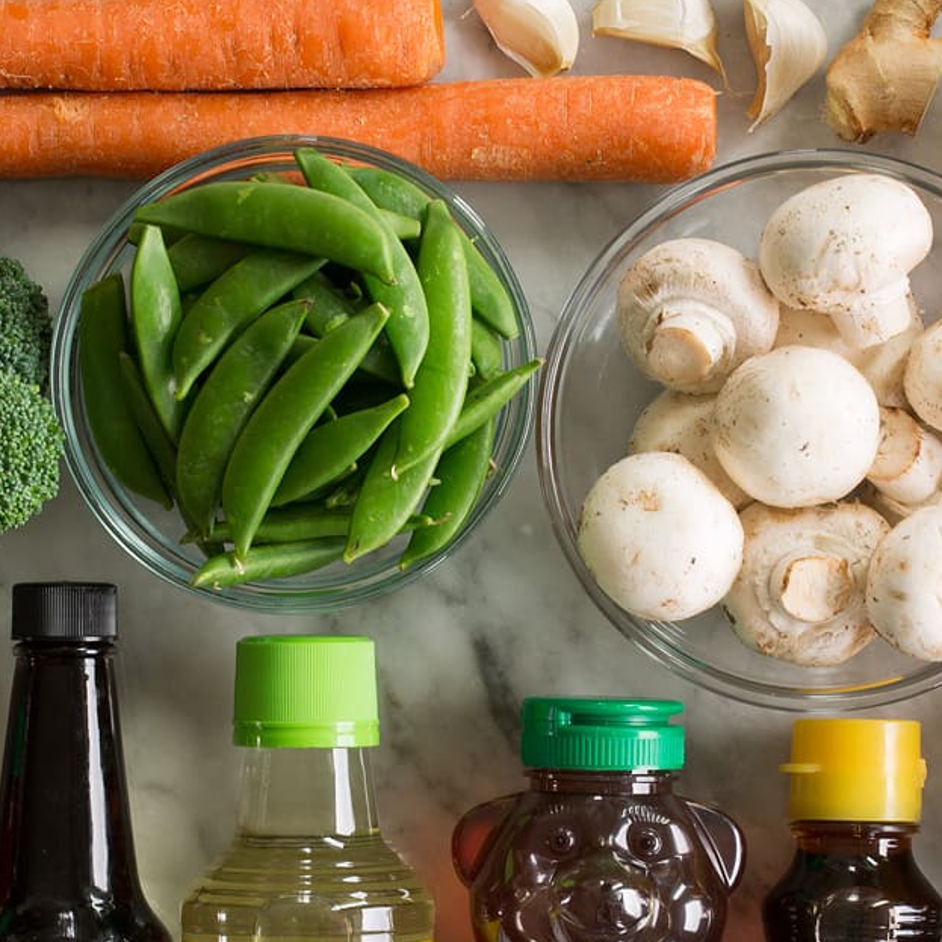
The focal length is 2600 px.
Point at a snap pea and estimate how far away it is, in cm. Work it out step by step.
Position in the image: (427, 392)
Edge pixels: (372, 551), (458, 224)
Span in pixels = √((458 - 372)² + (551 - 224)²) = 338 px
Physical span ≈ 8.1 cm
Distance from the camera = focal length · physical span / span in pixels = 2600 · 8.1 / 338 = 62.3 cm
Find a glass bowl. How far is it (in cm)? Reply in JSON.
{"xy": [939, 283], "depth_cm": 66.9}
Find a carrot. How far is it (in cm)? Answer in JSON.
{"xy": [363, 115], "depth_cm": 67.7}
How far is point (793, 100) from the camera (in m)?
0.687
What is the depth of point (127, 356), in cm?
64.0
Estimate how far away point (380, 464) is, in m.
0.626
